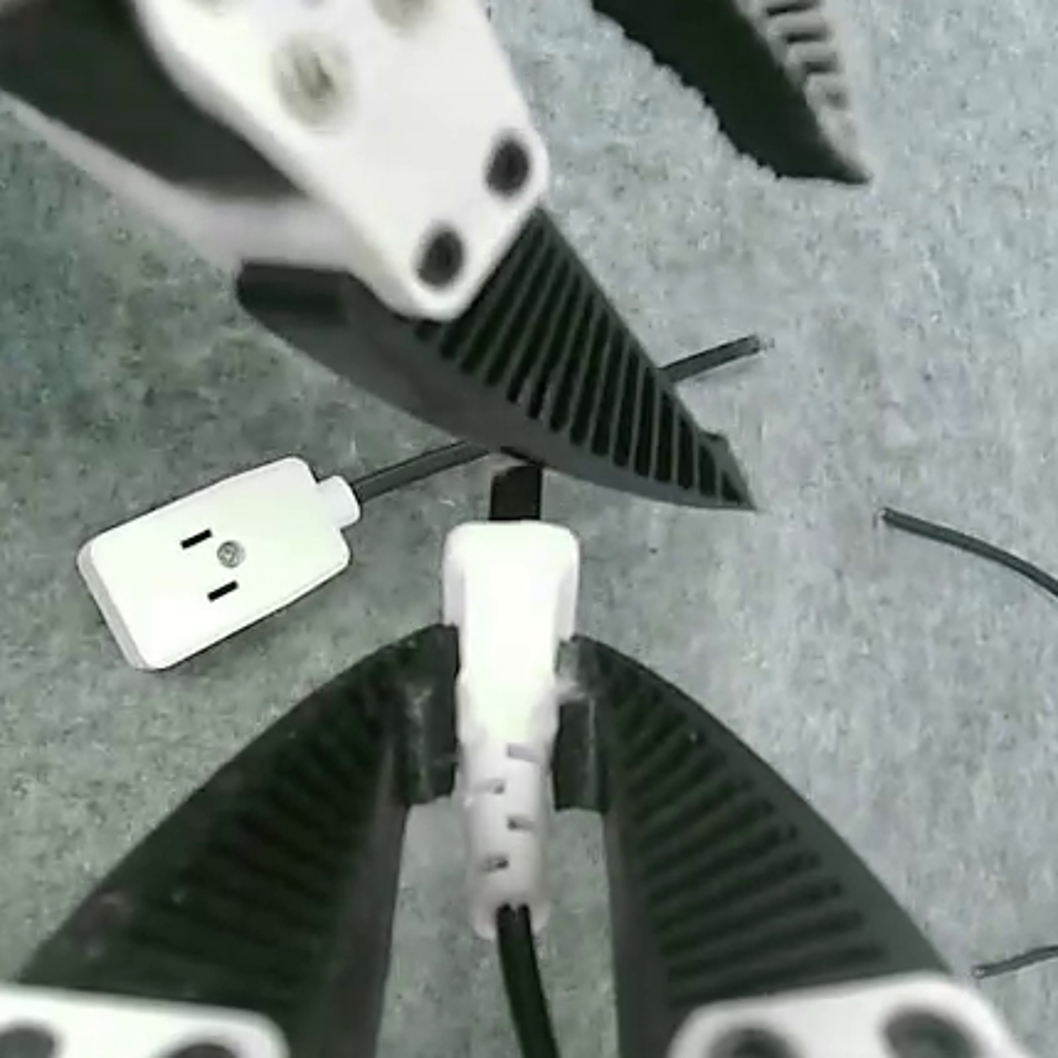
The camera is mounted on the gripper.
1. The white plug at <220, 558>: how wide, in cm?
2.9 centimetres
